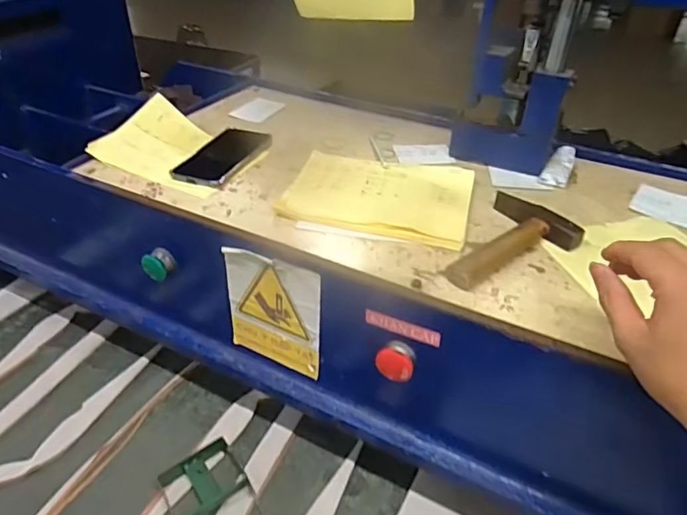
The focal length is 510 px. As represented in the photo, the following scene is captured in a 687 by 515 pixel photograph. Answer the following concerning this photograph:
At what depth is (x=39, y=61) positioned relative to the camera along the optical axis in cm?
94.3

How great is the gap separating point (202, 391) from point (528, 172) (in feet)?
1.898

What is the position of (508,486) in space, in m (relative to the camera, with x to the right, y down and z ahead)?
(0.180, 0.248, 0.558)

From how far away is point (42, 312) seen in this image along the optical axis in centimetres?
90.6

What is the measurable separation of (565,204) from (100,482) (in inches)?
27.77

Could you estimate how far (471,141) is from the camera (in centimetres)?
76.2

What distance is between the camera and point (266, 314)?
0.615 metres

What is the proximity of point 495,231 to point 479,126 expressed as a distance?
0.715 ft

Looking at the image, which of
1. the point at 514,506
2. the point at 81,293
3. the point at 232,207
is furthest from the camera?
the point at 81,293

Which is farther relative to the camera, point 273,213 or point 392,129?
point 392,129

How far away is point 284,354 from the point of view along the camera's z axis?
63.2 centimetres

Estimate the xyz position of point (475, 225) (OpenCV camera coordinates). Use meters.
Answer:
(0.160, -0.038, 0.624)

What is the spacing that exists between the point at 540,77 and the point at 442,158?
169 millimetres

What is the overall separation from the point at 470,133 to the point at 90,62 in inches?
30.77

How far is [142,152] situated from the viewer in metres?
0.739

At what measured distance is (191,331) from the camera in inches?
28.10

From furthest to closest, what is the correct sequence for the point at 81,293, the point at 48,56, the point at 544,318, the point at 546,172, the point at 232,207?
the point at 48,56 > the point at 81,293 > the point at 546,172 > the point at 232,207 > the point at 544,318

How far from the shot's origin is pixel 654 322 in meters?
0.349

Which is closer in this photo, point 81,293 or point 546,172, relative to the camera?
point 546,172

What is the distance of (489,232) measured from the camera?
61.0 centimetres

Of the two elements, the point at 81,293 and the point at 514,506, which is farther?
the point at 81,293

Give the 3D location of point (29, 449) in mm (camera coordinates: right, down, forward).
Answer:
(-427, 261, 699)

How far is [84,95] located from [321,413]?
2.583 ft
